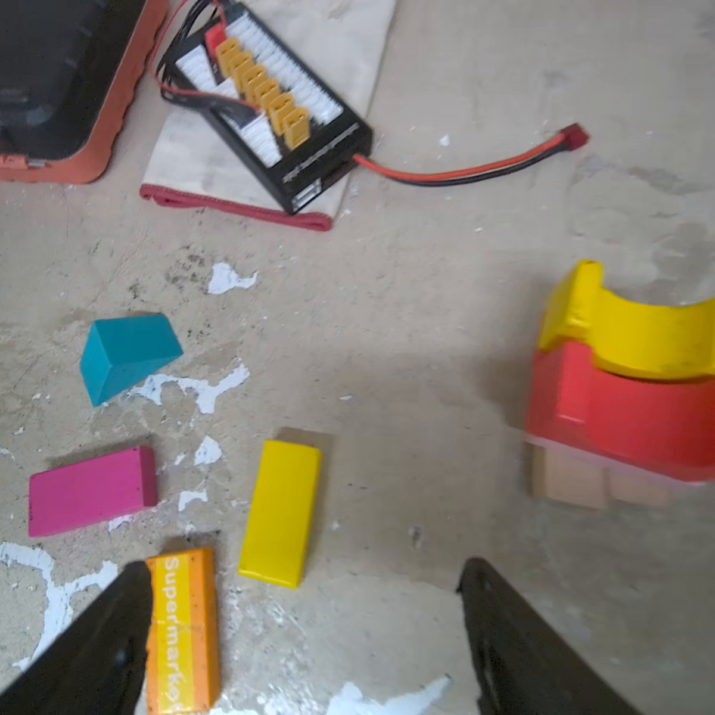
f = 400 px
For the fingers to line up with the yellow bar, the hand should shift 0.8 cm to the left.
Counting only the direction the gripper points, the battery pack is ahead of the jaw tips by 21.8 cm.
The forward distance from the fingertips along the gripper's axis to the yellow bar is 7.4 cm.
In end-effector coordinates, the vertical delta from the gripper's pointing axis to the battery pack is 10.4 cm up.
